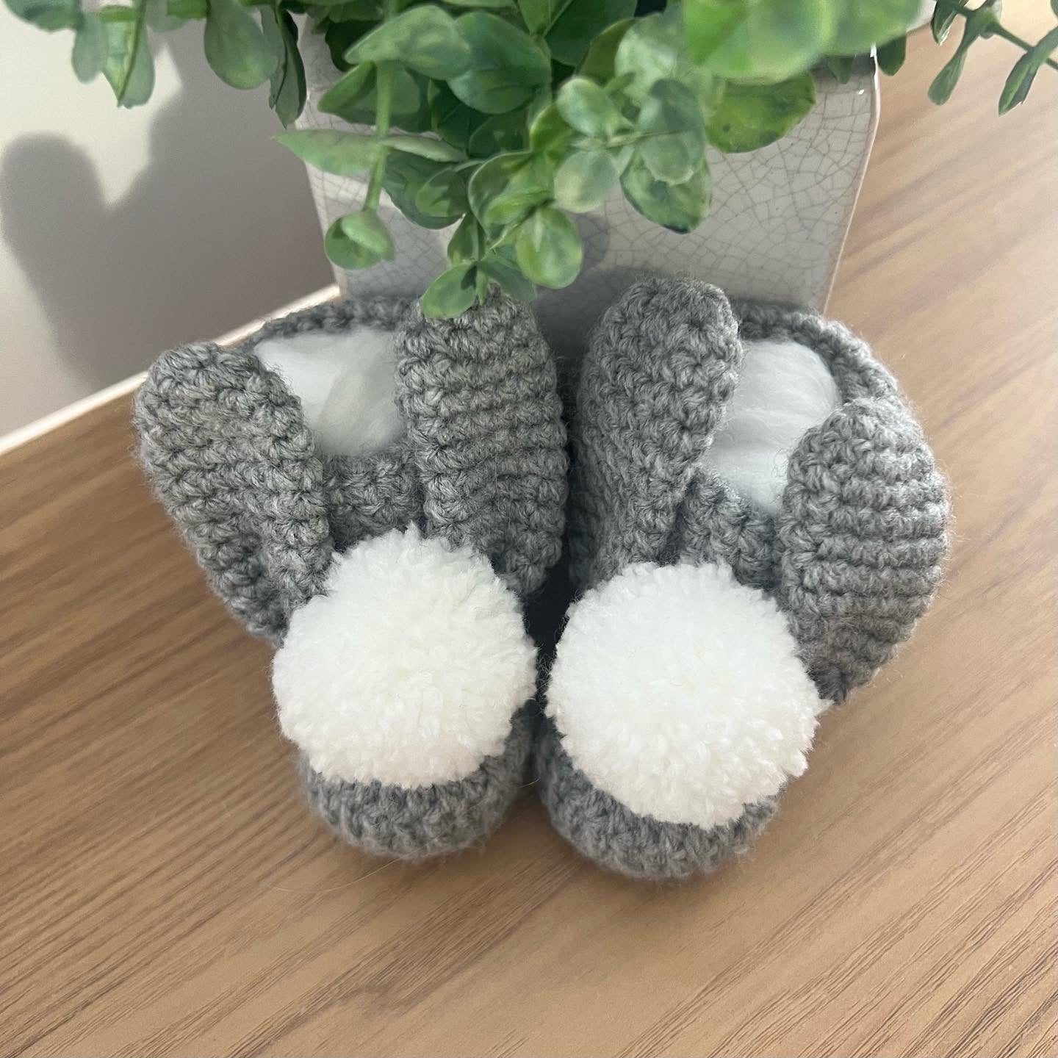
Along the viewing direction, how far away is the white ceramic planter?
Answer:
Around 311 mm.
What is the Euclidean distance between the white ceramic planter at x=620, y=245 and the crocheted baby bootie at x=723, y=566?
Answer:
Somewhere around 66 mm.
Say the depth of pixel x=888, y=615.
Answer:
It's roughly 282 mm from the lens.
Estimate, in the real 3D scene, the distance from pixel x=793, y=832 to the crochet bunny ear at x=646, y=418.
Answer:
About 83 mm apart.
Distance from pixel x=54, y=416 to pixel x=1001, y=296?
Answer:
About 223 mm, straight-line.
